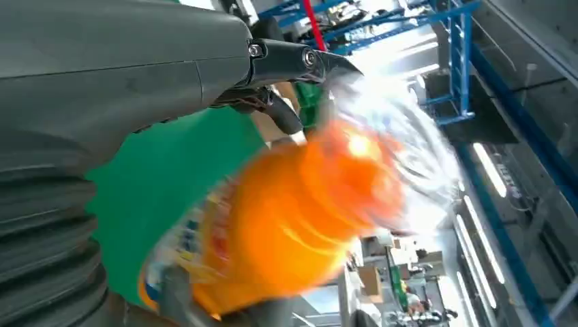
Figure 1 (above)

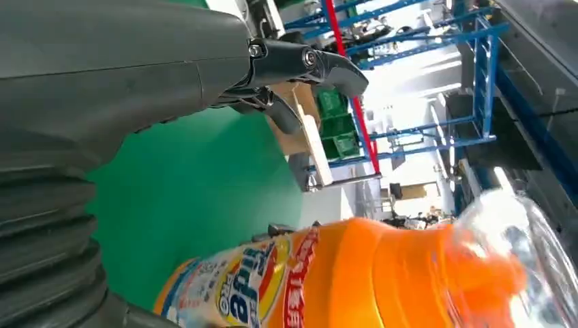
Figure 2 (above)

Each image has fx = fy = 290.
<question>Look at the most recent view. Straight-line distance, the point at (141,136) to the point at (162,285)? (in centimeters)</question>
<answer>22</answer>
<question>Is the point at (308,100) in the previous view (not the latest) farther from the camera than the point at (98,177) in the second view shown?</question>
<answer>Yes</answer>
